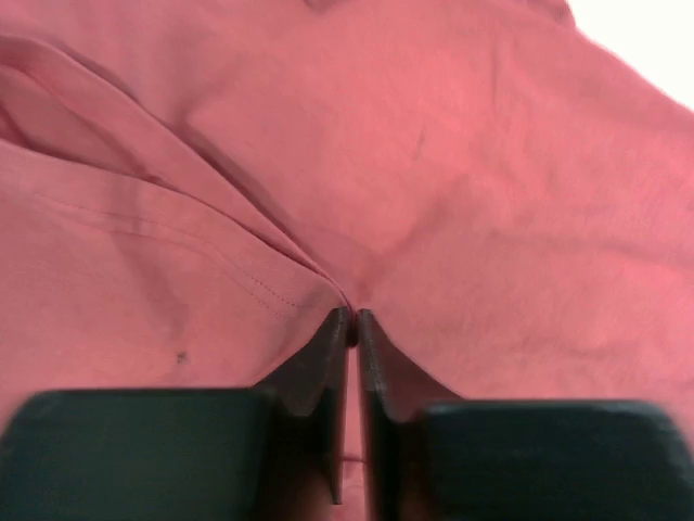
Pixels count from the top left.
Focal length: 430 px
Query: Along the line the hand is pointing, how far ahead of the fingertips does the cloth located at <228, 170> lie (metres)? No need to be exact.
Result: 0.05 metres.
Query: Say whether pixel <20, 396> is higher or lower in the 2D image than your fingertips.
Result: Lower.
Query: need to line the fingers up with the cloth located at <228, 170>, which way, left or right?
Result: Left.
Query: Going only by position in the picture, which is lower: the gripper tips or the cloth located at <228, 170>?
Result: The gripper tips.
